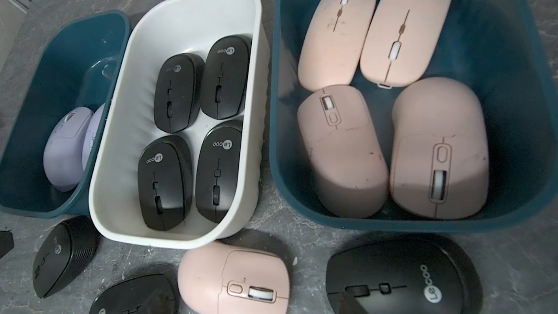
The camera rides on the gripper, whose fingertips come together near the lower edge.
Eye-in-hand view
Q: How far ahead of your fingertips is the white plastic tub located at x=217, y=11, counting only the way the gripper faces?
A: 26 centimetres.
Q: How far ahead of your fingertips is the matte black oval mouse located at x=220, y=148, counting only the way the gripper faces?
A: 16 centimetres.
Q: I want to point straight at the white plastic tub located at x=217, y=11. In my camera view, up or down?
A: Up.
Q: Should the jaws be shifted right to match up with the matte black oval mouse located at x=220, y=148?
A: No.
